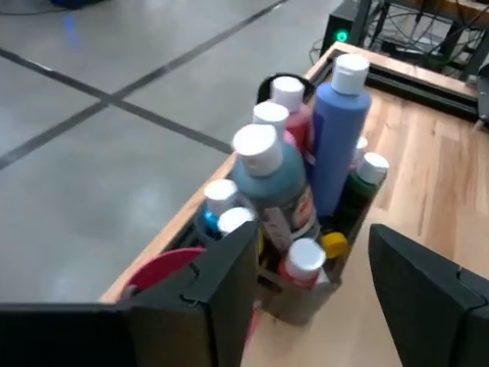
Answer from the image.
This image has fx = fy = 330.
Q1. how far do the fingers have to go forward to get to the tall blue bottle @ (337, 133)
A1. About 19.4 cm along the axis.

Q2. If I wanted my jaws lined up with the tall blue bottle @ (337, 133), how far would I slide sideways?
A2. I'd say 3.5 cm to the right.

